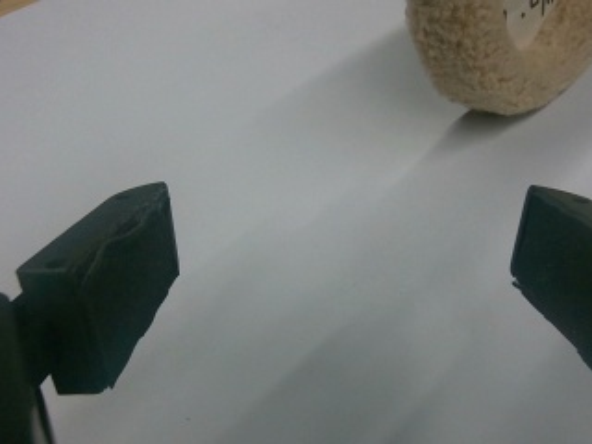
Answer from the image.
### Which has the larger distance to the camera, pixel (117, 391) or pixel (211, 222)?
pixel (211, 222)

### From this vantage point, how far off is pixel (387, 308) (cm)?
~13.8 centimetres

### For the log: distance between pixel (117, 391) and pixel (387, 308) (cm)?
~9.4 centimetres

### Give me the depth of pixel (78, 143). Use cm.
~21.9 centimetres

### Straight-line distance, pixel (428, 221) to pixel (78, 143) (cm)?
~18.3 centimetres

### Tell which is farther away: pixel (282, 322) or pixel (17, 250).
pixel (17, 250)

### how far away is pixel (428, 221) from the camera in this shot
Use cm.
~15.7 centimetres

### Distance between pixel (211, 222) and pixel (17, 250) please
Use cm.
~8.5 centimetres

